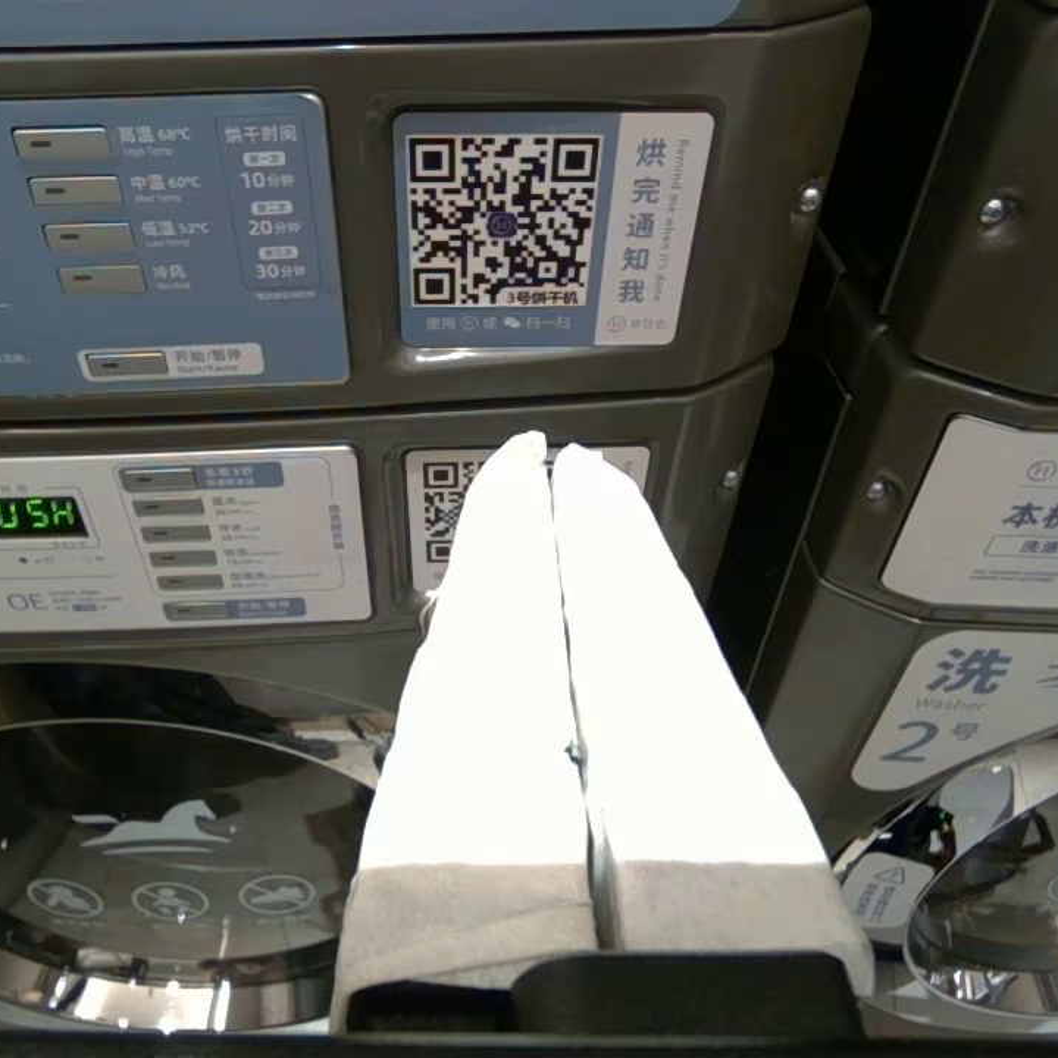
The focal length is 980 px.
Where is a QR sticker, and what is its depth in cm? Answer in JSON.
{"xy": [501, 188], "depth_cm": 30.8}
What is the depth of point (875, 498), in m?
0.438
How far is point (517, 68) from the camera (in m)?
0.279
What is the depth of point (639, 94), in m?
0.289
